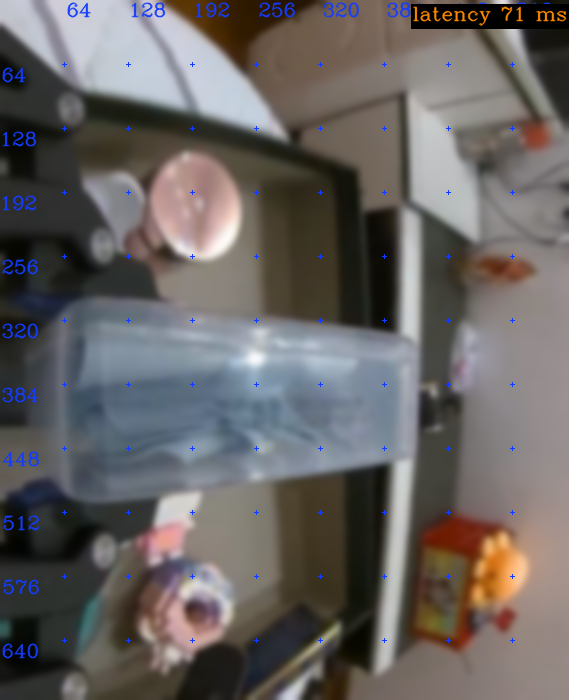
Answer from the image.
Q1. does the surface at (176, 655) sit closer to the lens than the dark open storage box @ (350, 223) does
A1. yes

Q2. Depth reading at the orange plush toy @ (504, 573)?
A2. 94.5 centimeters

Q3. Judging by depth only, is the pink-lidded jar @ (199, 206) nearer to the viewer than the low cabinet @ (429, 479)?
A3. yes

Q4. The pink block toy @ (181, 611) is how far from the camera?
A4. 19.6 centimeters

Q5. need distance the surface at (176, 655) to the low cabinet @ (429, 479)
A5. 102.2 centimeters

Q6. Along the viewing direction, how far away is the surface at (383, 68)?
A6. 90.2 centimeters

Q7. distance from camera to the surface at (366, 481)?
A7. 26.6 centimeters

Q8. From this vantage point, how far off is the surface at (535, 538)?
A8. 107.7 centimeters

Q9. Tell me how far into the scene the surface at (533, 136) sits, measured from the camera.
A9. 100.3 centimeters

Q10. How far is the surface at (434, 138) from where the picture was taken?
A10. 105.4 centimeters

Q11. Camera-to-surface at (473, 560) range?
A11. 98.6 centimeters

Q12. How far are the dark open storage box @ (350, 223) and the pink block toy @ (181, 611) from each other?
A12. 22.6 centimeters

